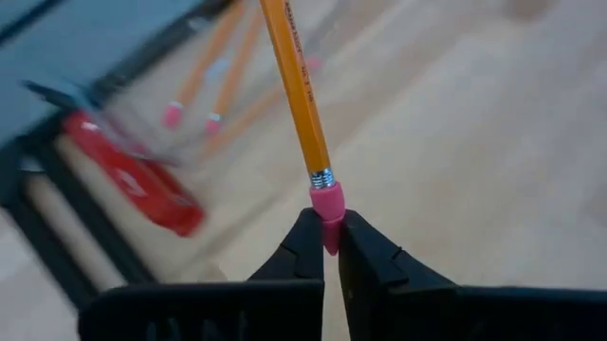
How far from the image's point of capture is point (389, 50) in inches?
15.24

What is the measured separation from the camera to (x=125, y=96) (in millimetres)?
379

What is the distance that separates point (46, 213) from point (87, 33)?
23.0 centimetres

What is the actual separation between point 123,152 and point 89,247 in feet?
0.397

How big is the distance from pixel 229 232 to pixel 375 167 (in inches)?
7.25

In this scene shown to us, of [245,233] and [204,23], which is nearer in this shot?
[245,233]

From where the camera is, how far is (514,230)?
0.343 meters

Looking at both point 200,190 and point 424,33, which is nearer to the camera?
point 200,190

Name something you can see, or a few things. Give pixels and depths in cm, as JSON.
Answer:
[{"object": "pencil", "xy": [296, 90], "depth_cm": 8.8}]

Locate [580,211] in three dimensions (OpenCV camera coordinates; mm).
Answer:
(313, 44, 346)

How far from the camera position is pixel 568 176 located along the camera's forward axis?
0.354 metres

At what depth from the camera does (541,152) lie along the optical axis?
0.359 metres

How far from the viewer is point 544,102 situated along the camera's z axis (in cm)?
37.1

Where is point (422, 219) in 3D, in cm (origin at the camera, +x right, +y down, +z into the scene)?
(13.2, 5.2, 34.7)

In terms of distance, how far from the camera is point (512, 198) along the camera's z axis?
35.0 centimetres

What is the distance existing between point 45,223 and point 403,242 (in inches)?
15.86

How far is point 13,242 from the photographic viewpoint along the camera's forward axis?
341mm
